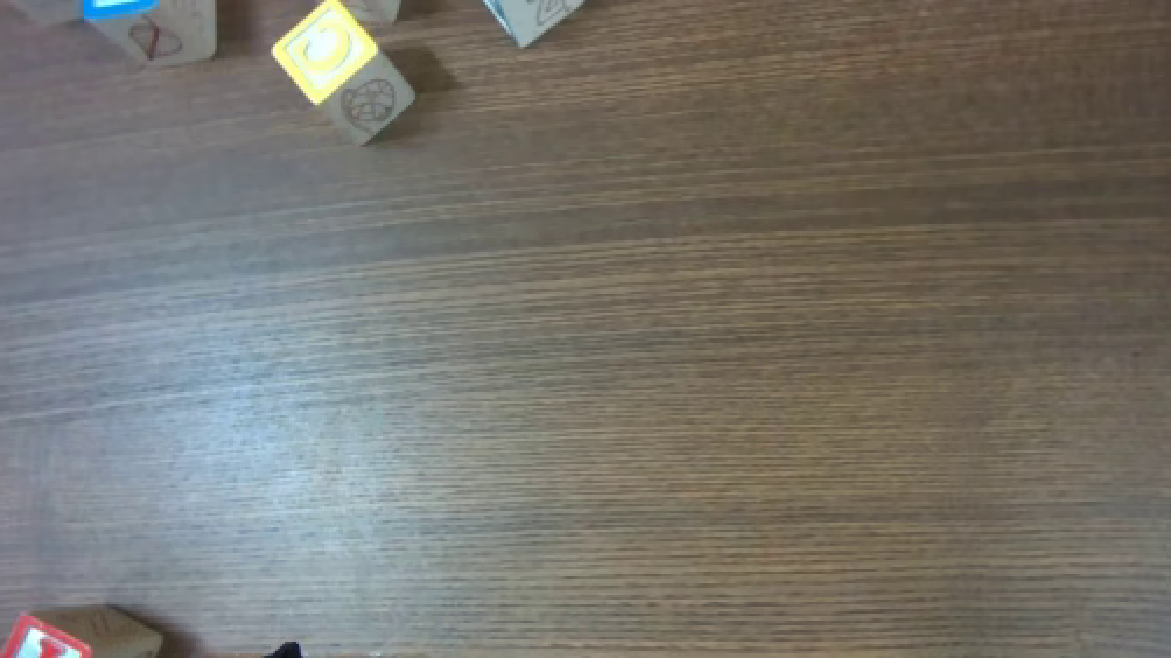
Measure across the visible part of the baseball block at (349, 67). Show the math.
True span: about 3.0 cm
Endpoints: (311, 101), (376, 45)
Span in the image = sqrt((376 - 311)^2 + (101 - 45)^2) = 86 px
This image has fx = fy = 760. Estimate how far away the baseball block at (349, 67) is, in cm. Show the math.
Distance = focal length * true span / span in the image = 760 * 3.0 / 86 = 26.5 cm
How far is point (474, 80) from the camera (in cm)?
28.5
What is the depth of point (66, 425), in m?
0.285
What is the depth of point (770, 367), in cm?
25.8
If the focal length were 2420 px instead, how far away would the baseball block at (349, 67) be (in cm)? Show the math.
Distance = focal length * true span / span in the image = 2420 * 3.0 / 86 = 84.4 cm
